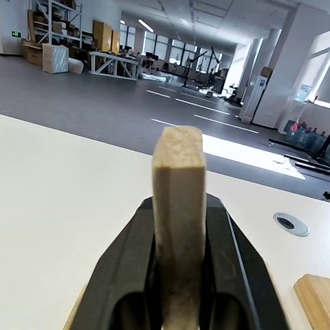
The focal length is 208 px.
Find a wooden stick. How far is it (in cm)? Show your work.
Location: (179, 205)
Edge pixels: (155, 228), (205, 228)
Apparent size = 205 − 155 = 50 px
Physical size ≈ 1.4 cm
Depth = focal length × physical size ÷ apparent size = 208 × 1.4 ÷ 50 = 5.8 cm
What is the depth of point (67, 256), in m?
0.208
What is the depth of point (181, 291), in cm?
6.4
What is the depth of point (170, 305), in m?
0.065
